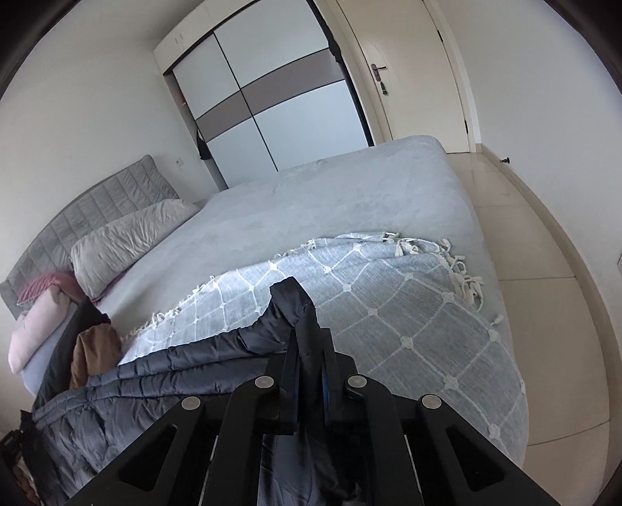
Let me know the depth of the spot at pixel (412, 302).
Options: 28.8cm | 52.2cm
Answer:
28.8cm
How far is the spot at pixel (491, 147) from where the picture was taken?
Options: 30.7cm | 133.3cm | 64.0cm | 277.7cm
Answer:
133.3cm
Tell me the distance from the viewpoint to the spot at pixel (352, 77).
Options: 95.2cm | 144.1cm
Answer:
144.1cm
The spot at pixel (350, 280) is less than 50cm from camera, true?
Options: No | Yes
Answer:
Yes
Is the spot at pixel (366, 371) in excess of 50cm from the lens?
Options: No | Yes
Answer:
No
